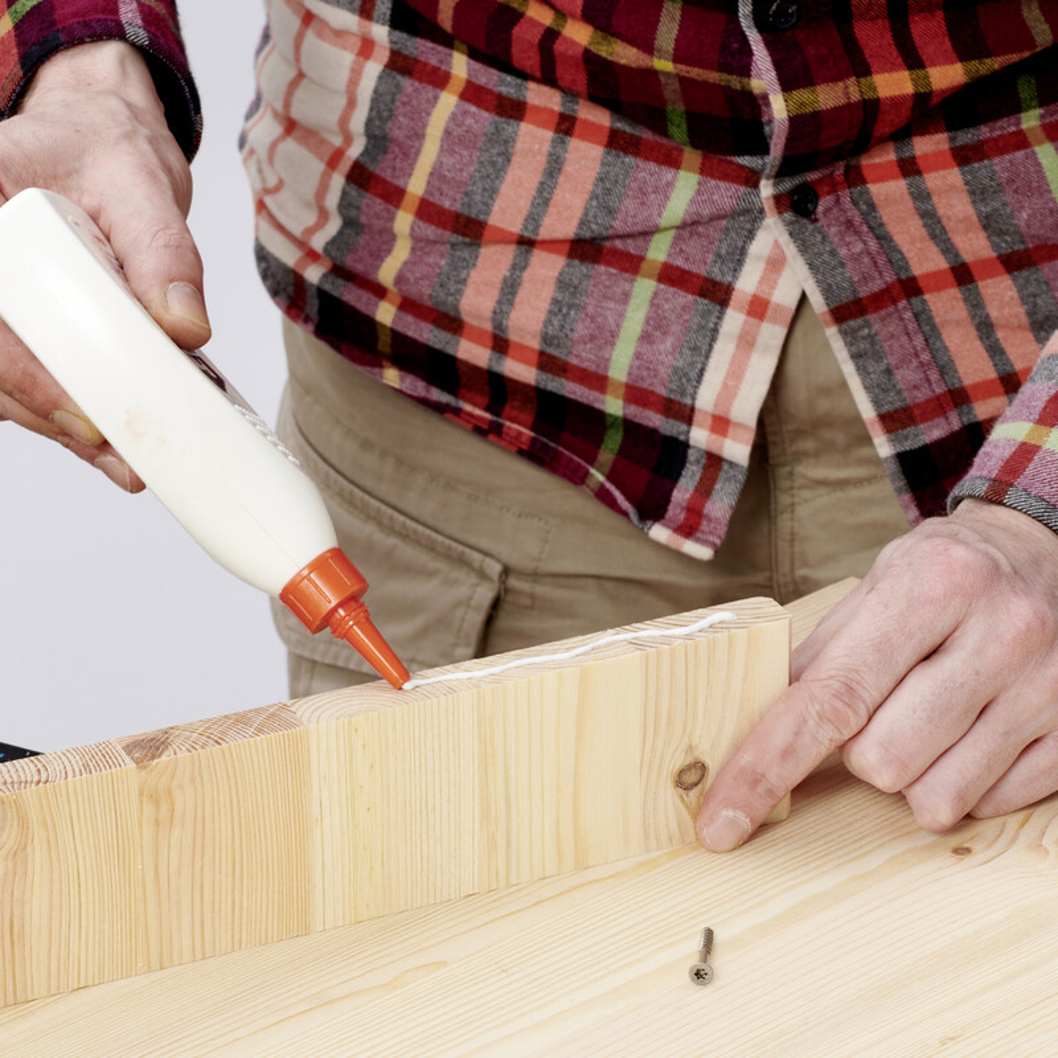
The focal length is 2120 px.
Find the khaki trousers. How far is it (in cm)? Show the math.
Pixel: (556, 537)
Edge pixels: (339, 532), (894, 500)
Apparent size = sqrt((894 - 339)^2 + (532 - 500)^2) = 556 px
Actual size ≈ 34.5 cm
Depth = focal length * actual size / apparent size = 2120 * 34.5 / 556 = 131.5 cm
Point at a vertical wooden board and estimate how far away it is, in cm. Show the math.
Pixel: (529, 766)
Edge pixels: (319, 837), (787, 671)
Apparent size = sqrt((787 - 319)^2 + (837 - 671)^2) = 497 px
Actual size ≈ 22.8 cm
Depth = focal length * actual size / apparent size = 2120 * 22.8 / 497 = 97.3 cm
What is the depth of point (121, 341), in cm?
91.7
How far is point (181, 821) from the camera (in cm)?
91.4
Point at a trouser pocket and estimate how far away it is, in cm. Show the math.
Pixel: (413, 566)
Edge pixels: (281, 407), (463, 659)
Apparent size = sqrt((463 - 281)^2 + (659 - 407)^2) = 311 px
Actual size ≈ 19.9 cm
Depth = focal length * actual size / apparent size = 2120 * 19.9 / 311 = 135.7 cm
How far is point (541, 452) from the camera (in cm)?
126.4
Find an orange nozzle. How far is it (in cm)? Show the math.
Pixel: (341, 610)
Edge pixels: (304, 568), (404, 684)
Apparent size = sqrt((404 - 304)^2 + (684 - 568)^2) = 153 px
Actual size ≈ 6.8 cm
Depth = focal length * actual size / apparent size = 2120 * 6.8 / 153 = 94.2 cm
